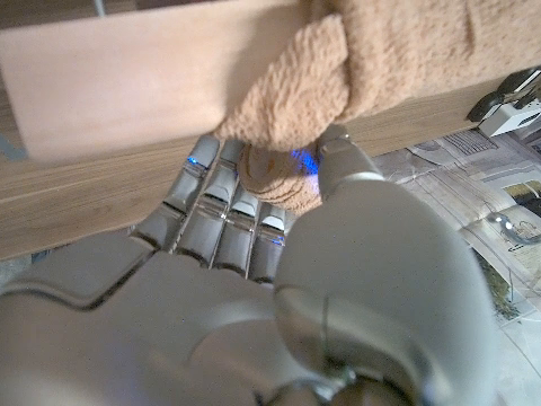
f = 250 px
- Camera-to-wrap at (275, 181) range (m)?
- Roughly 0.119 m.
- Given the point at (426, 173) and the point at (329, 46), return the one farther from the camera.
- The point at (426, 173).
- Tell me the distance from the viewpoint to the strip at (126, 85). In m, please.
- Roughly 0.079 m.
